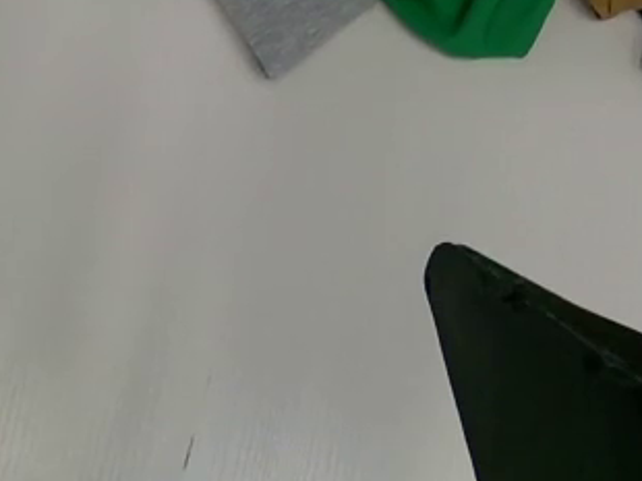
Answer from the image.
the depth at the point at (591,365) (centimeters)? 9.7 centimeters, roughly.
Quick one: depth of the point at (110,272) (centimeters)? Approximately 42.0 centimeters.
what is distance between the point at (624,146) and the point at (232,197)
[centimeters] My estimate is 24.8 centimeters.
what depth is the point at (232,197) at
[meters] 0.446 meters or so.
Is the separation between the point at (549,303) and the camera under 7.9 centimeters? No.
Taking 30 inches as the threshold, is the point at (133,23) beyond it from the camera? No.
